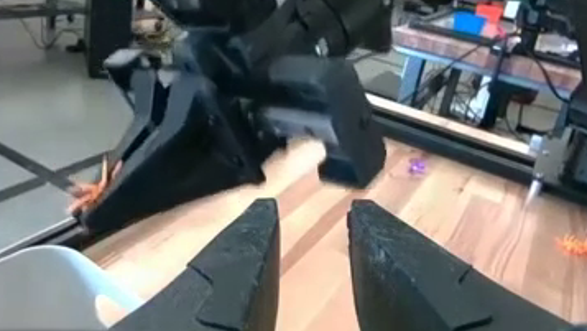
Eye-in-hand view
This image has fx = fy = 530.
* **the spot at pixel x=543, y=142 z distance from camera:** 80.7 centimetres
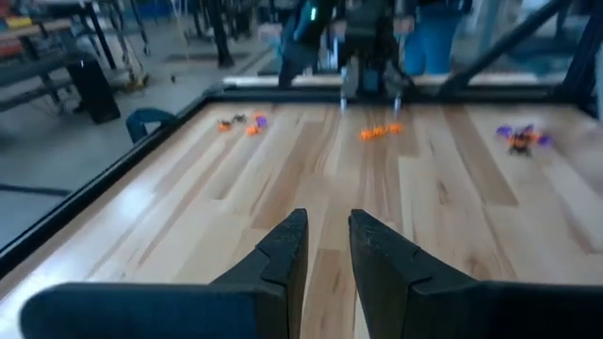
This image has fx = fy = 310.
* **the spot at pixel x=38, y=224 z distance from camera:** 36.4 centimetres
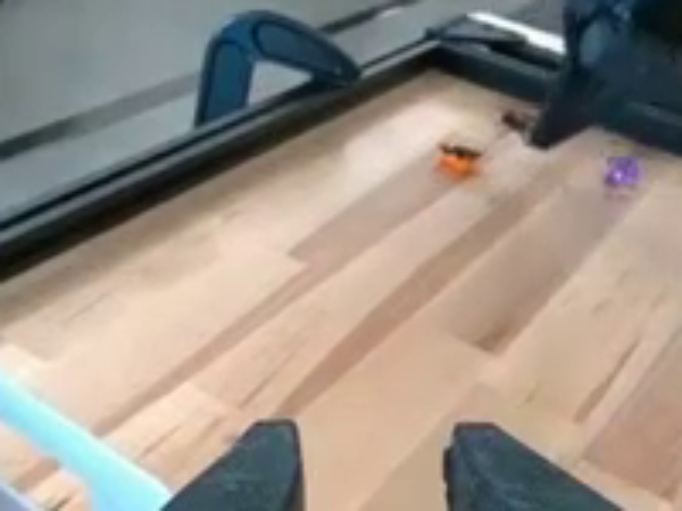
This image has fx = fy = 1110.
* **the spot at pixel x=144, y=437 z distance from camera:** 39.5 centimetres
